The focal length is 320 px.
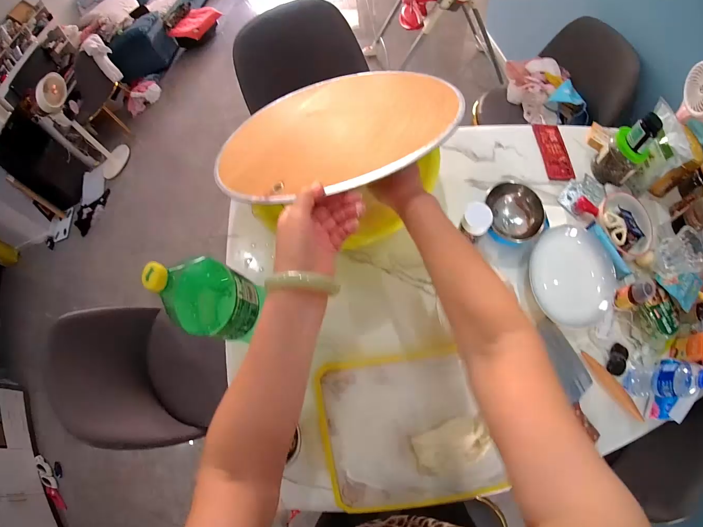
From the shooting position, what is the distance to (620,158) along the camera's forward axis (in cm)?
49.2

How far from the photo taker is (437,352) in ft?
1.68

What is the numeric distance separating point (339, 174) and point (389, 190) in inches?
3.36

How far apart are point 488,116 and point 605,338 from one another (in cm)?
91.7

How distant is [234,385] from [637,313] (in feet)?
2.41

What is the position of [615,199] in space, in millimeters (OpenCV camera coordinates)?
(574, -134, 514)

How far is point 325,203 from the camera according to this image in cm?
35.7

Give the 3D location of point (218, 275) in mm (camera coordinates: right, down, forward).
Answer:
(-169, 16, 381)

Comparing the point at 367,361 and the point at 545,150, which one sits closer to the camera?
the point at 367,361

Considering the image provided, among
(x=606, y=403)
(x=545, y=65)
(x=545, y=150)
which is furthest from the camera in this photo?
(x=545, y=65)

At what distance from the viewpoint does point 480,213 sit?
19.39 inches

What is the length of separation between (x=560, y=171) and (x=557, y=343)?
1.264 ft

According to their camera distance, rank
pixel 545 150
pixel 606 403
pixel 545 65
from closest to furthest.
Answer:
pixel 606 403 → pixel 545 150 → pixel 545 65

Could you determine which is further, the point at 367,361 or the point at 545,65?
the point at 545,65

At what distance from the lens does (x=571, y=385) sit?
477 mm

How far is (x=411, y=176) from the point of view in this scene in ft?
1.40

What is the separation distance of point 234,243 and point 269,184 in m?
0.32

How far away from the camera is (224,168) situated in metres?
0.45

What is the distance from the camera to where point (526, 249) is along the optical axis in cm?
55.9

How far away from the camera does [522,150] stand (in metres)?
0.63

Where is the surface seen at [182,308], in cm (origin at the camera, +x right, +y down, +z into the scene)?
(-22.6, 6.1, 38.1)

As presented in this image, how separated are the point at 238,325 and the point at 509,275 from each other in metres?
0.48
